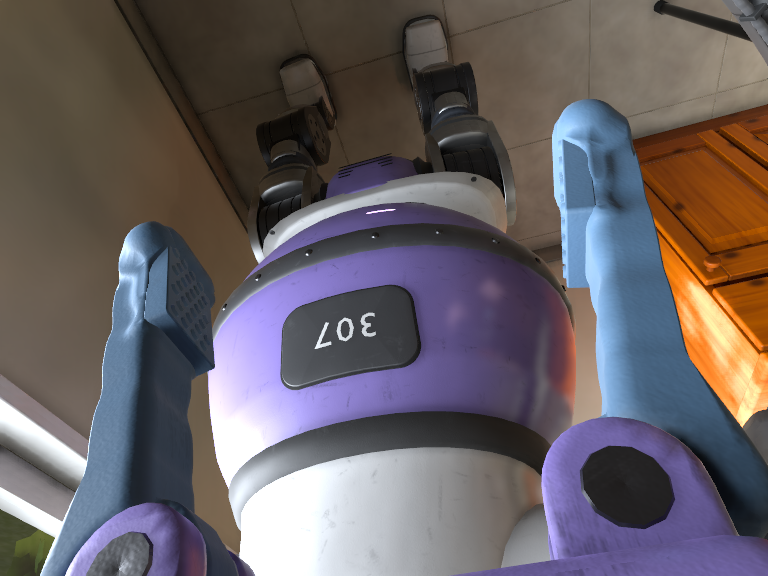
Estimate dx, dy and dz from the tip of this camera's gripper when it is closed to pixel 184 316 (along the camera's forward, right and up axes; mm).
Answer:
(-21, -42, -29)

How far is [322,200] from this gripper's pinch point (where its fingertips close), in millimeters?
618

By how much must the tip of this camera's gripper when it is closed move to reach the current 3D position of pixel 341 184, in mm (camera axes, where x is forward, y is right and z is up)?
(625, -62, 142)

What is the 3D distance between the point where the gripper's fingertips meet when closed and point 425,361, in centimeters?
24.5

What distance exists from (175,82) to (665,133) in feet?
4.625

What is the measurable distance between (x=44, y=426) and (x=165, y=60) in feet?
3.258

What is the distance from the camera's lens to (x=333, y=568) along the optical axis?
0.291m

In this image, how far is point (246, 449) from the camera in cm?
38.4

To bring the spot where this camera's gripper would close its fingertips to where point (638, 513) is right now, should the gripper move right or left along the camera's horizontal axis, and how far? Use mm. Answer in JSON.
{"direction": "right", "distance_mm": 32}

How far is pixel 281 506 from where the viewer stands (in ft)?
1.103

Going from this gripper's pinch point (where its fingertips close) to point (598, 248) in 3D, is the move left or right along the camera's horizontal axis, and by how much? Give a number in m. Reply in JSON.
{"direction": "right", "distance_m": 0.044}

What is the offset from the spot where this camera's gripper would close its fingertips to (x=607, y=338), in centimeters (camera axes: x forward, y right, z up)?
(-6.1, 3.9, -3.0)

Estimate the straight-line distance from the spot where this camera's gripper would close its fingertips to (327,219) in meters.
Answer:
0.416

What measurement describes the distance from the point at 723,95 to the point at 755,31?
1.335 meters

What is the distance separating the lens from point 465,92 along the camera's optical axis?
3.010 ft

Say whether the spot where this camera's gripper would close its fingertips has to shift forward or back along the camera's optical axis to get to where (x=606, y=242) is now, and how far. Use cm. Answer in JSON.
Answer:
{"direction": "back", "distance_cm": 4.8}

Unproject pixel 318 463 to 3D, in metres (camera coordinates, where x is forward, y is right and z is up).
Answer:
(0.339, -0.046, -0.124)

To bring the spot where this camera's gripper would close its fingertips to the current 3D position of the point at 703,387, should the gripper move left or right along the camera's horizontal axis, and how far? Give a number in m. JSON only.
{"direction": "right", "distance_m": 0.046}

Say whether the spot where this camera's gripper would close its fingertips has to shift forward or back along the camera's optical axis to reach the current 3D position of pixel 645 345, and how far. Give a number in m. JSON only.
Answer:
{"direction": "back", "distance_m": 0.065}

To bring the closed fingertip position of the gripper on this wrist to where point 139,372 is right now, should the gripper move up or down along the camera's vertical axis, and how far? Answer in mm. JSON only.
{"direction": "down", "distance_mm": 39}
